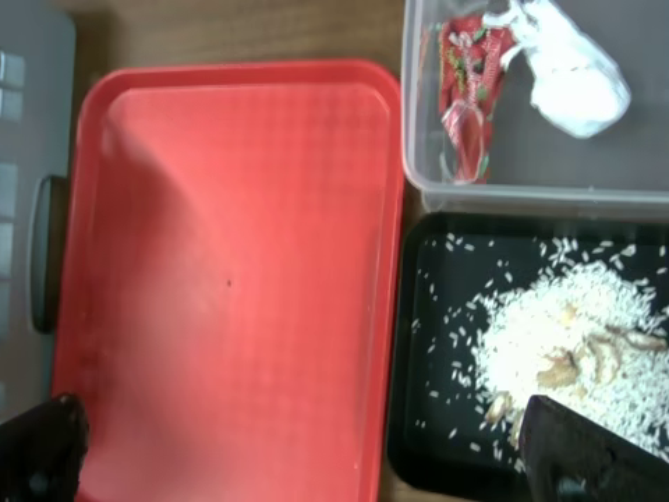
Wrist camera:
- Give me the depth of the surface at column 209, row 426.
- 375 mm
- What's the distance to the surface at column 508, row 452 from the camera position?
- 328 mm
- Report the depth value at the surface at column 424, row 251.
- 347 mm
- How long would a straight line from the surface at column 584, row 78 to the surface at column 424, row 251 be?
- 153 mm
